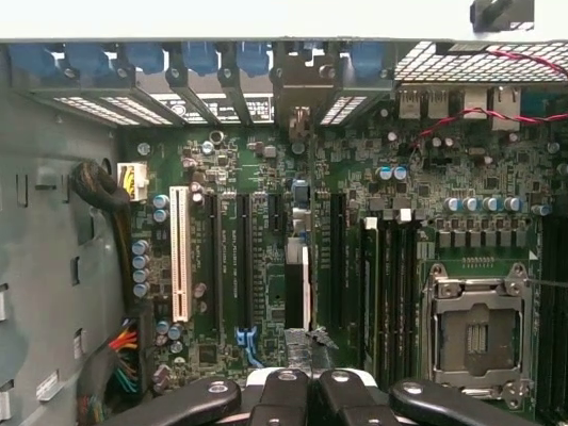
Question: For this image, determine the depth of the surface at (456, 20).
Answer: 12.4 cm

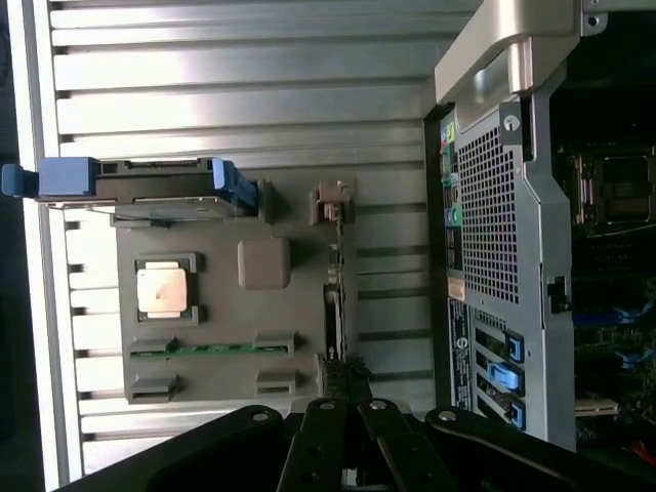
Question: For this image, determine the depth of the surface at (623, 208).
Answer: 36.4 cm

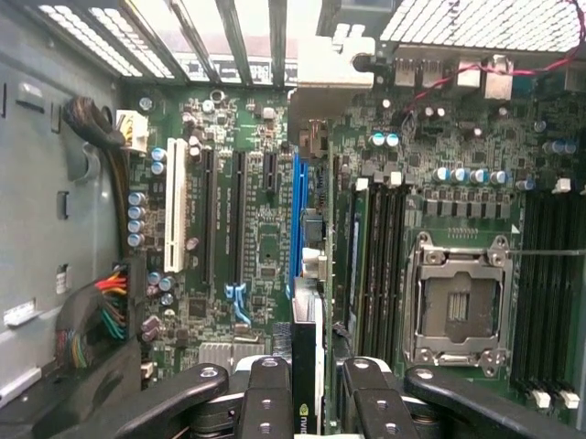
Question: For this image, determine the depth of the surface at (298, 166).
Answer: 23.8 cm

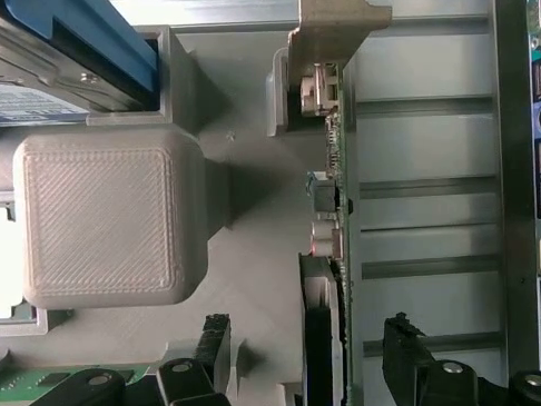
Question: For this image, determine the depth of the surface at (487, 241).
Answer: 21.5 cm

